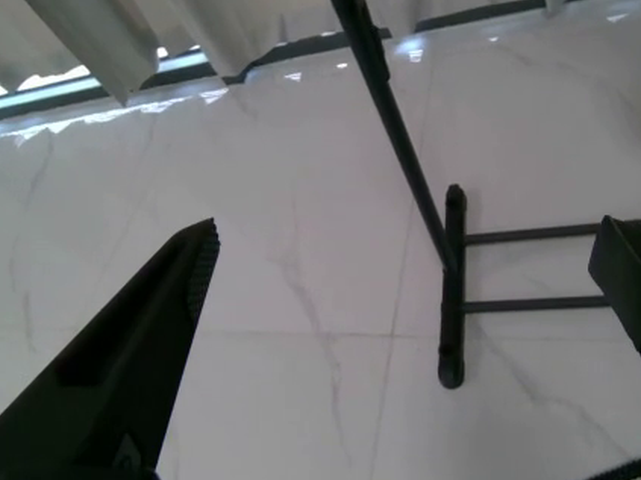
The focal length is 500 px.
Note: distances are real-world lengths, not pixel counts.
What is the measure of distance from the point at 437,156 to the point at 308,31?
25.23 inches

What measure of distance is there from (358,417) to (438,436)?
0.14m

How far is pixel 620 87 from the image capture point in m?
0.99

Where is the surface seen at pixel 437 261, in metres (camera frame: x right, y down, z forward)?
(0.223, 0.040, 0.926)

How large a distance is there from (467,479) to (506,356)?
19.8cm

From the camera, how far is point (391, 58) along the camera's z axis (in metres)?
1.33

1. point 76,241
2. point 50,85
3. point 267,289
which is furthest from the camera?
point 50,85

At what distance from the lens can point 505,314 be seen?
812mm

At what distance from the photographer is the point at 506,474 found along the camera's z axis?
0.68 metres

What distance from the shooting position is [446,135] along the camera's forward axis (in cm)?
110.6

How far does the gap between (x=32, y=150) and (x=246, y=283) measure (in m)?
1.17

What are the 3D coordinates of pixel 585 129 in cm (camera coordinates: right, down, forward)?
(54.2, -22.7, 96.3)

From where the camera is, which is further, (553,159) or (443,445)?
(553,159)

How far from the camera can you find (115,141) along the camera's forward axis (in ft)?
5.35

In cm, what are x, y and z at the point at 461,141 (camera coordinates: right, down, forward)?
(31.4, -21.9, 107.5)

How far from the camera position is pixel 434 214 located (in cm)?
74.0

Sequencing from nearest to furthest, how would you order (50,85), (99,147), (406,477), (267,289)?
(406,477)
(267,289)
(99,147)
(50,85)

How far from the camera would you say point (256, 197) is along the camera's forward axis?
122.8cm

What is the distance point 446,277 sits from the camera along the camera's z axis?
85.8cm

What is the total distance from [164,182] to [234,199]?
0.875 feet

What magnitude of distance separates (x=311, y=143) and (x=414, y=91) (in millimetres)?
291

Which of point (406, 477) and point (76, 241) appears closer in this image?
point (406, 477)

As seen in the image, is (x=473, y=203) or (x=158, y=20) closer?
(x=473, y=203)
